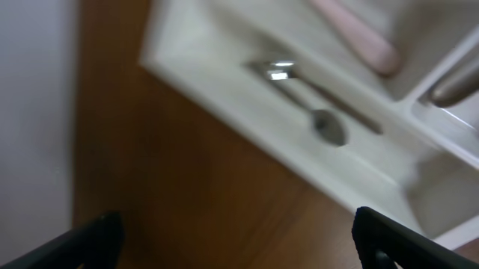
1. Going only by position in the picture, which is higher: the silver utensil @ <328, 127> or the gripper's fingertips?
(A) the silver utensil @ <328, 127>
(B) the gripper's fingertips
(A) the silver utensil @ <328, 127>
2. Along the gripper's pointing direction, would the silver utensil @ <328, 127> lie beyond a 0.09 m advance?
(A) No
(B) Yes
(B) Yes
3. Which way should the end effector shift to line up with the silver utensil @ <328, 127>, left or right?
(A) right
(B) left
(A) right
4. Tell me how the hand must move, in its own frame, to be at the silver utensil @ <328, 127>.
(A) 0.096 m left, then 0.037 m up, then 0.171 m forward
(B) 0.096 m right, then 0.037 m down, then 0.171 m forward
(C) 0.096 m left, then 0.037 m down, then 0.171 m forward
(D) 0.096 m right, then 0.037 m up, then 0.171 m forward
(B) 0.096 m right, then 0.037 m down, then 0.171 m forward
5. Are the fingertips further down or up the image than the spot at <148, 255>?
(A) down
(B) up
(B) up
